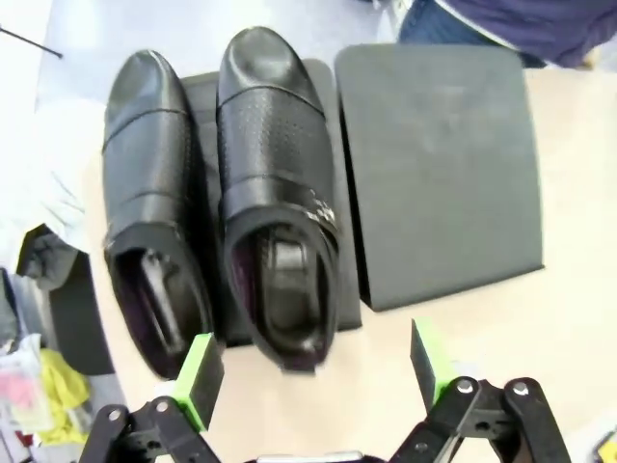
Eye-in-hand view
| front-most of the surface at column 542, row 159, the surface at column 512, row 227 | the surface at column 512, row 227 |
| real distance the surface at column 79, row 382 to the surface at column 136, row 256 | 1320mm |
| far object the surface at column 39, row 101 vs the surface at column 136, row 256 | the surface at column 39, row 101 |
